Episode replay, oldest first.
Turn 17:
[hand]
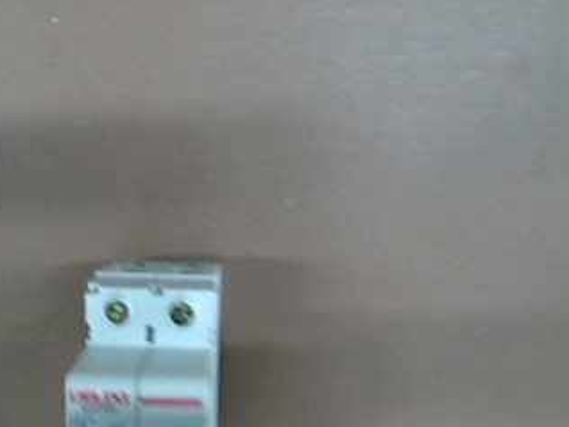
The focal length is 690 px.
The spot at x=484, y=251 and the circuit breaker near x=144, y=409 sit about 4.8 inches from each other.
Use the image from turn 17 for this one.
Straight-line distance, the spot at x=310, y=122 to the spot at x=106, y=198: 2.8 inches.
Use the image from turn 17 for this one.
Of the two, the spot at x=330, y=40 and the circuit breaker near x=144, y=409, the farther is the spot at x=330, y=40.
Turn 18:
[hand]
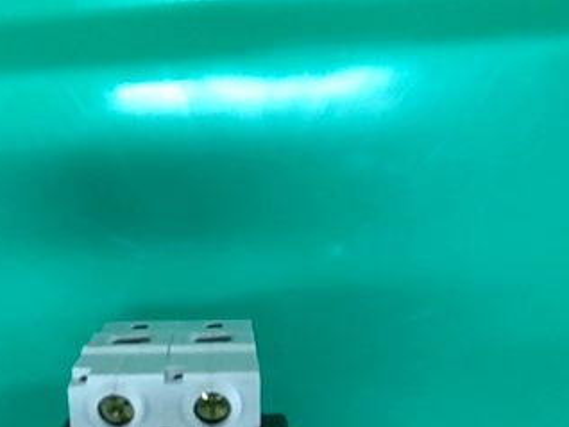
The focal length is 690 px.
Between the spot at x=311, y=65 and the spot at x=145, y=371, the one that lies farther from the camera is the spot at x=311, y=65.
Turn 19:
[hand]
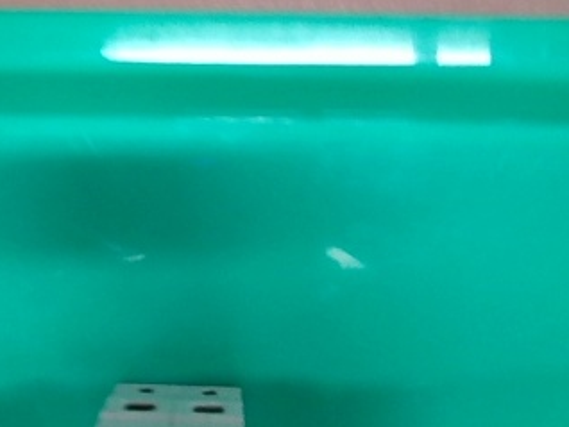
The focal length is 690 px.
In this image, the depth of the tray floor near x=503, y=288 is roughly 8.1 inches.
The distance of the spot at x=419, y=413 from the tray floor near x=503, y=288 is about 1.7 inches.
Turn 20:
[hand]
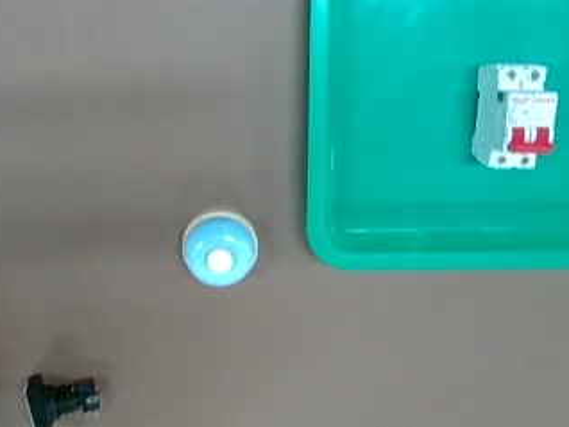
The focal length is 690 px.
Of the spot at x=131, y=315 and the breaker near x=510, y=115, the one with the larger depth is the spot at x=131, y=315.
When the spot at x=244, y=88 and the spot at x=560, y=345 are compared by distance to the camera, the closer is the spot at x=244, y=88.
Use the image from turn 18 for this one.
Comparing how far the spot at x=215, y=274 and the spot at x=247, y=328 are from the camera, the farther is the spot at x=215, y=274.
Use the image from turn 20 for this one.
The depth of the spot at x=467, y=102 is 22.6 inches.
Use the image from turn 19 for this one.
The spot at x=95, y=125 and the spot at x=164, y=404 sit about 3.1 inches from each other.
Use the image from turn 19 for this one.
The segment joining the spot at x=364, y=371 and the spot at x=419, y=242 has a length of 1.6 inches.
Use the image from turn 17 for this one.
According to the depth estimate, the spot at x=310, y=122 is 8.8 inches from the camera.
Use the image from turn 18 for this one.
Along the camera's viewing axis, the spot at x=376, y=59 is 7.7 inches out.
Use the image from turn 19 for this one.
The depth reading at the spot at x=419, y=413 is 8.2 inches.
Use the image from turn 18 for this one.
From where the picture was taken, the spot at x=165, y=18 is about 6.8 inches away.
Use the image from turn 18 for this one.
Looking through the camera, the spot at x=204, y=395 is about 5.3 inches away.
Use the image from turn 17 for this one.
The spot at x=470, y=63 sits 8.8 inches from the camera.
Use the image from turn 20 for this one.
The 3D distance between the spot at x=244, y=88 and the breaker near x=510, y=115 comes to 8.0 inches.
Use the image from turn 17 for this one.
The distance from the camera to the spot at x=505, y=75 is 8.8 inches.
